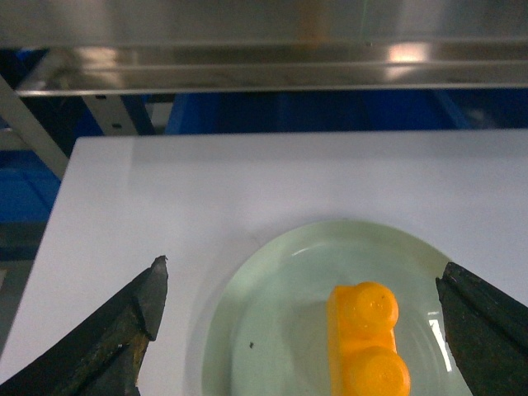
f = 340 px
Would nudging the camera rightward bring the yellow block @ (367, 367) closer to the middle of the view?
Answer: yes
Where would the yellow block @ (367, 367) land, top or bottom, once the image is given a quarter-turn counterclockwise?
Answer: top
